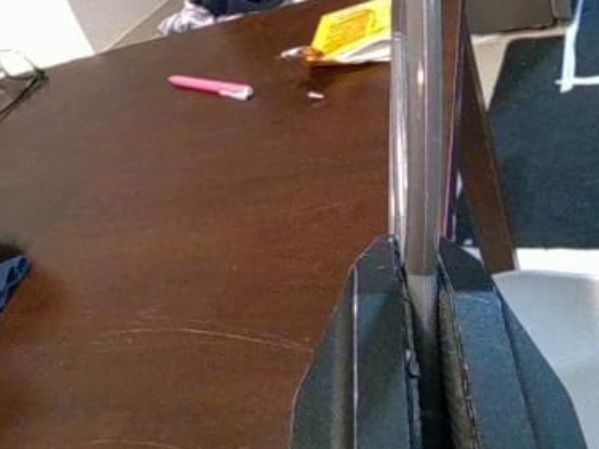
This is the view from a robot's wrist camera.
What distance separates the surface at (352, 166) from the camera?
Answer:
Around 44.3 centimetres.
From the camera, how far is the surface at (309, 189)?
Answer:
The surface at (309, 189) sits about 44.3 centimetres away.
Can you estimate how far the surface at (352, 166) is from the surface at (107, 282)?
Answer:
Somewhere around 17.9 centimetres.
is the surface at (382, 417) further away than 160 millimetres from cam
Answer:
No.
